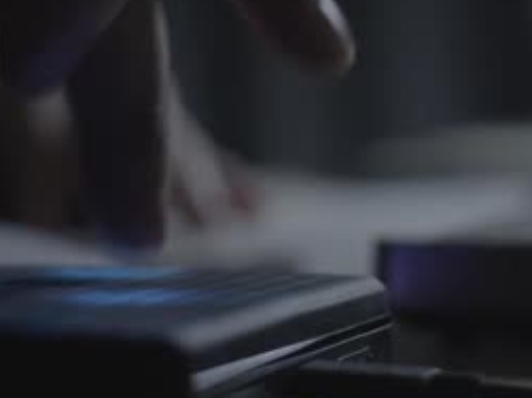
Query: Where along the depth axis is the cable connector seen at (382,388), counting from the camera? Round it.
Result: It's about 0.34 m away.
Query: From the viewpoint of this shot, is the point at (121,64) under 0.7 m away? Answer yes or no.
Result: yes
